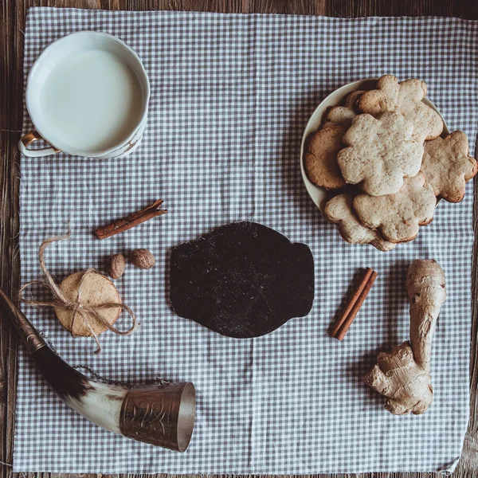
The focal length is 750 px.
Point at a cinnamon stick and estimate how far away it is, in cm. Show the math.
Pixel: (131, 221)
Edge pixels: (96, 236), (162, 201)
Apparent size = sqrt((162 - 96)^2 + (236 - 201)^2) = 75 px
True size ≈ 7.1 cm
Distance = focal length * true size / apparent size = 750 * 7.1 / 75 = 71.0 cm
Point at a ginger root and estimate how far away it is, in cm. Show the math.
Pixel: (416, 352)
Edge pixels: (395, 414), (432, 261)
Apparent size = sqrt((432 - 395)^2 + (414 - 261)^2) = 157 px
True size ≈ 14.8 cm
Distance = focal length * true size / apparent size = 750 * 14.8 / 157 = 70.7 cm
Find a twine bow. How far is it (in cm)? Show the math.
Pixel: (77, 303)
Edge pixels: (39, 260), (128, 334)
Apparent size = sqrt((128 - 39)^2 + (334 - 260)^2) = 116 px
True size ≈ 10.7 cm
Distance = focal length * true size / apparent size = 750 * 10.7 / 116 = 69.2 cm
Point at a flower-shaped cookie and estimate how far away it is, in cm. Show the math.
Pixel: (380, 153)
Edge pixels: (346, 182), (412, 125)
Apparent size = sqrt((412 - 346)^2 + (182 - 125)^2) = 87 px
True size ≈ 7.7 cm
Distance = focal length * true size / apparent size = 750 * 7.7 / 87 = 66.4 cm
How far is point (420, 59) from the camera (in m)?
0.727
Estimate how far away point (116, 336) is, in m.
0.727
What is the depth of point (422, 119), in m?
0.683
